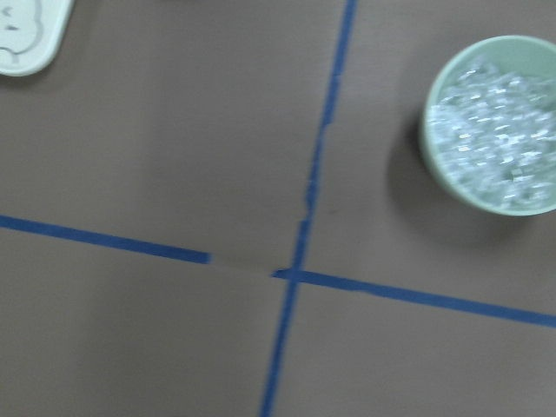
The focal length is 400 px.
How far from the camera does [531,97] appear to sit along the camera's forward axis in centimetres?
32.8

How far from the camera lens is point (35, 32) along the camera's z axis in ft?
1.133

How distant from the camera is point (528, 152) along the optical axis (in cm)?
32.4

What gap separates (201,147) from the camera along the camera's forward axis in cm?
34.5

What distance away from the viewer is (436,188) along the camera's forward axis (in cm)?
34.7

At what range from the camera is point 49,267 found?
0.331 meters

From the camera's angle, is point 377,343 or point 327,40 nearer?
point 377,343

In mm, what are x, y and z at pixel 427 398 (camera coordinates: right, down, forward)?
(122, 156, 328)

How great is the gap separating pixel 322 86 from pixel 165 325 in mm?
243

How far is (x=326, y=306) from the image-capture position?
0.333 m

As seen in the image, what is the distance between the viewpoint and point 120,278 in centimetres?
33.1

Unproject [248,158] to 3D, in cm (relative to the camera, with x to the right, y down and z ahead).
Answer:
(-2.6, -4.2, 34.5)

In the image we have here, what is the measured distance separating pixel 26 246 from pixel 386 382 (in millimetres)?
317

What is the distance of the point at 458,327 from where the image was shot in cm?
33.5

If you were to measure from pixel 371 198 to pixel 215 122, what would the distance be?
0.150 meters

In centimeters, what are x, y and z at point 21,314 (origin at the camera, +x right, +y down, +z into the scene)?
(-21.0, 8.8, 32.6)

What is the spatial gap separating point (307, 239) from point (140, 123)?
0.174 m

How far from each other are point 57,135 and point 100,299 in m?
0.144

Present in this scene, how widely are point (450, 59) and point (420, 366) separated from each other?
267 millimetres
